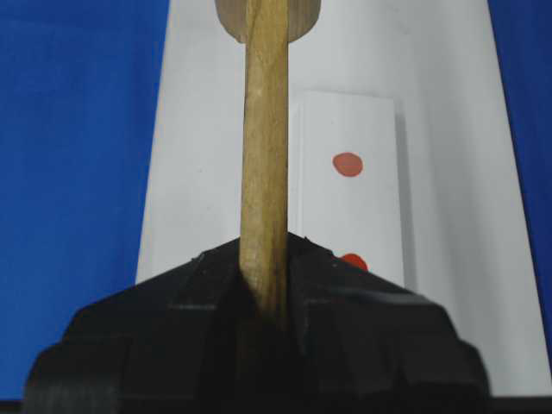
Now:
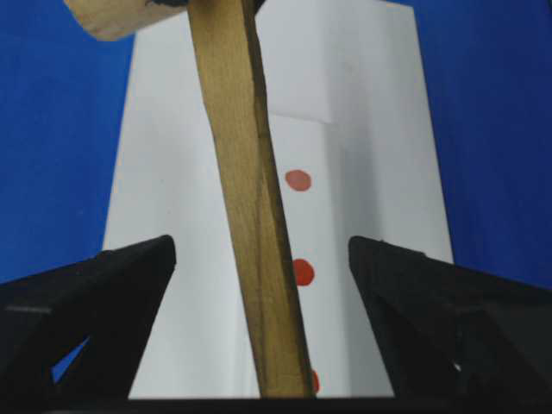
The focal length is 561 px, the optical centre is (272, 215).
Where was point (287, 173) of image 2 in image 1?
[336, 156]
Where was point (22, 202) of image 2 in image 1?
[59, 201]
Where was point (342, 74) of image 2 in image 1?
[398, 39]
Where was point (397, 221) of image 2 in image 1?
[461, 204]
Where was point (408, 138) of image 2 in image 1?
[474, 108]
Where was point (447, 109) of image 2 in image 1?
[520, 72]
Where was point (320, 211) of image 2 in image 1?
[373, 198]
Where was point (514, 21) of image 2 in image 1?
out of view
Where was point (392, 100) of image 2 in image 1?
[455, 65]
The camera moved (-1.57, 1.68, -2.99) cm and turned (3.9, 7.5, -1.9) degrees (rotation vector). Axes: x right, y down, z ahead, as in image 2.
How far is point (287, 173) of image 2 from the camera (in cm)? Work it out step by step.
Match in image 1: (336, 156)
Lens distortion: small
Without the rotation = (336, 156) rotated by (-3.9, -7.5, 1.9) degrees = (263, 196)
Shift in x = 263 - 287 = -24 px
Pixels from centre = 263 - 272 = -9 px
Depth = (focal length * move right - pixels from centre * move ahead) / shift = (561 * (-1.57) - (-9) * (-2.99)) / (-24) = (-880.77 - 26.91) / (-24) = -907.68 / (-24) = 37.8 cm
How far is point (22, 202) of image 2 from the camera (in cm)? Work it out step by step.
Match in image 1: (59, 201)
Lens distortion: small
Without the rotation = (59, 201) rotated by (-3.9, -7.5, 1.9) degrees = (-30, 231)
Shift in x = -30 - 22 = -52 px
Pixels from centre = -30 - 272 = -302 px
Depth = (focal length * move right - pixels from centre * move ahead) / shift = (561 * (-1.57) - (-302) * (-2.99)) / (-52) = (-880.77 - 902.98) / (-52) = -1783.75 / (-52) = 34.3 cm
